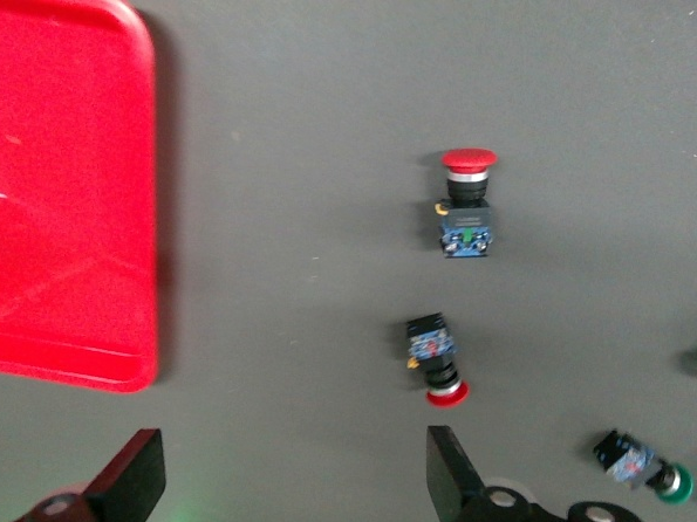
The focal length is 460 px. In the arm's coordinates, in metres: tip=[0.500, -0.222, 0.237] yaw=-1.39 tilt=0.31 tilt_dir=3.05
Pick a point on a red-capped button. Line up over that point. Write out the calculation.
Red-capped button: pixel (464, 160)
Where the gripper would land: (337, 251)
Error right in the image ≈ 0.092 m
Error up in the image ≈ 0.079 m
Image right, in the arm's axes = (cos(yaw), sin(yaw)) = (cos(-1.39), sin(-1.39)) = (0.180, -0.984)
Image up, in the arm's axes = (-sin(yaw), cos(yaw)) = (0.984, 0.180)
Move = error right × image right + error up × image up = 0.092 × (0.180, -0.984) + 0.079 × (0.984, 0.180) = (0.094, -0.076) m
Target = tip + move = (0.500, -0.222) + (0.094, -0.076) = (0.594, -0.298) m
Length of the move = √(0.094² + (-0.076)²) = 0.121 m
Lined up before moving (within 0.02 m)? 0.121 ≥ 0.02, so no
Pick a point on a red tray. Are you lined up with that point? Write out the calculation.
Red tray: pixel (53, 186)
Where the gripper would land: (337, 251)
Error right in the image ≈ -0.240 m
Error up in the image ≈ 0.056 m
Image right, in the arm's axes = (cos(yaw), sin(yaw)) = (cos(-1.39), sin(-1.39)) = (0.180, -0.984)
Image up, in the arm's axes = (-sin(yaw), cos(yaw)) = (0.984, 0.180)
Move = error right × image right + error up × image up = -0.240 × (0.180, -0.984) + 0.056 × (0.984, 0.180) = (0.012, 0.246) m
Target = tip + move = (0.500, -0.222) + (0.012, 0.246) = (0.512, 0.024) m
Length of the move = √(0.012² + 0.246²) = 0.246 m
Lined up (within 0.02 m)? 0.246 ≥ 0.02, so no
